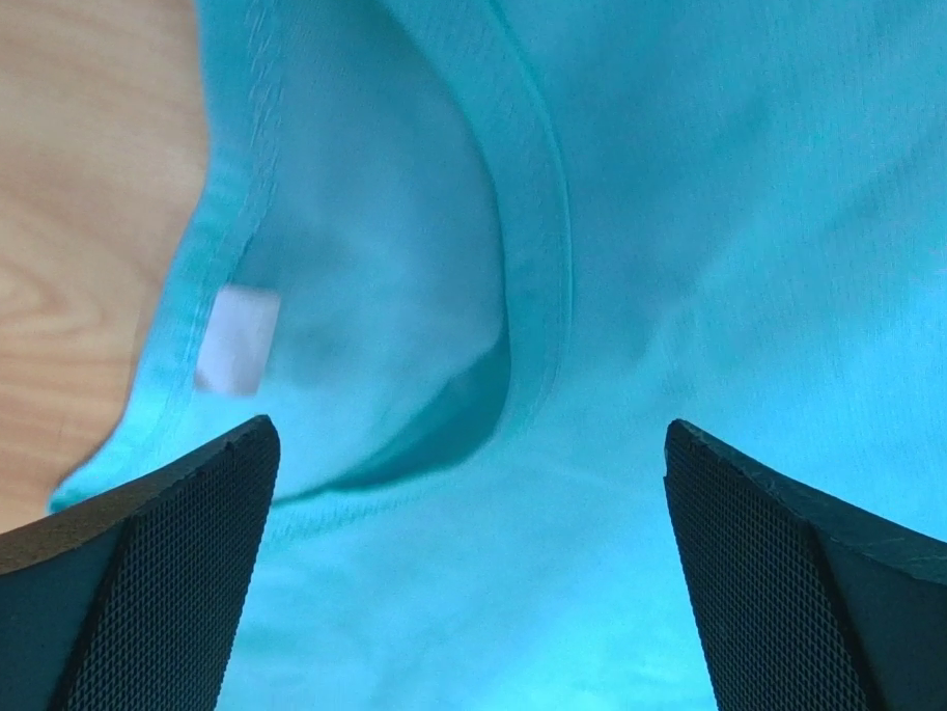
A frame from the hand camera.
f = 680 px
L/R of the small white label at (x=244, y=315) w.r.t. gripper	left
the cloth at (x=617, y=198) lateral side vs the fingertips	right
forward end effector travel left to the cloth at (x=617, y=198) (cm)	3
